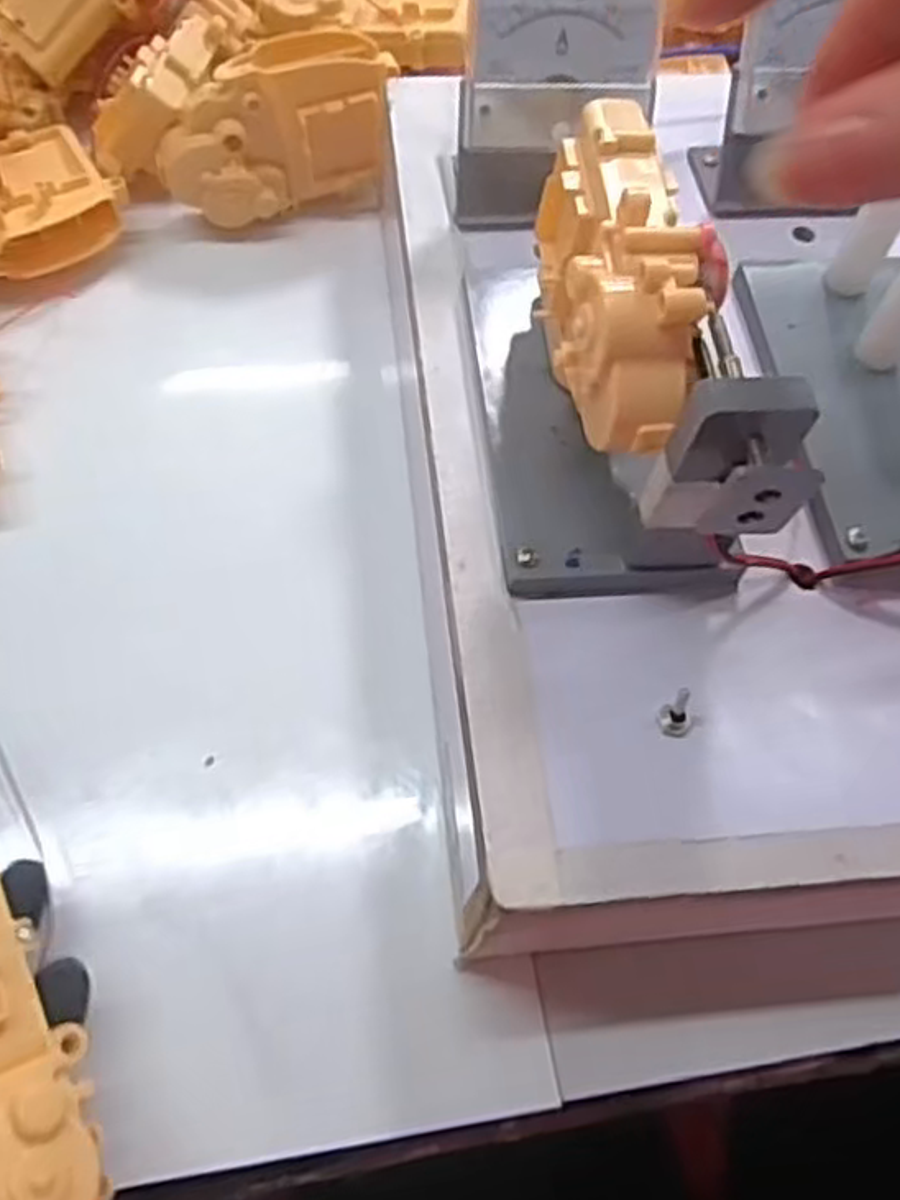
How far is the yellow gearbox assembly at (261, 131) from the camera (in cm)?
43.1
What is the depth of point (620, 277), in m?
0.25
